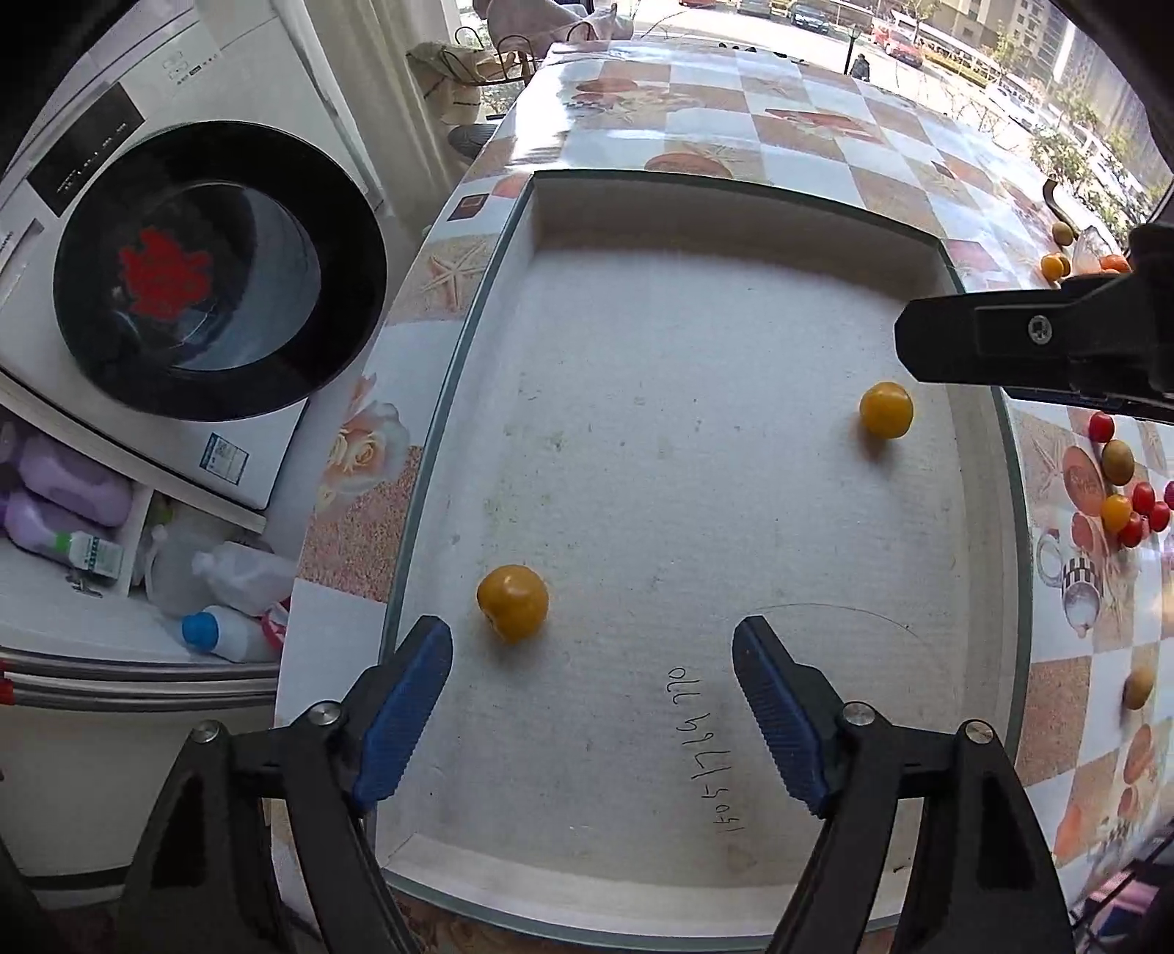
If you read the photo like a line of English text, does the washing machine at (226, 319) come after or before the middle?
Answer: before
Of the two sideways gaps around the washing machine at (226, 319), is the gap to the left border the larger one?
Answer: no
